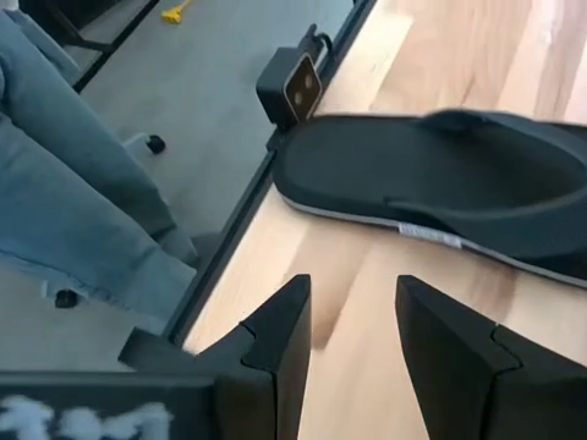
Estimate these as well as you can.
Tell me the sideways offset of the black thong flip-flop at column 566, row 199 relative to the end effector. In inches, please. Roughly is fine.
right: 5 inches
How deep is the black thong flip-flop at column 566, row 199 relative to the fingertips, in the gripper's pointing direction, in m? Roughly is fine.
0.09 metres
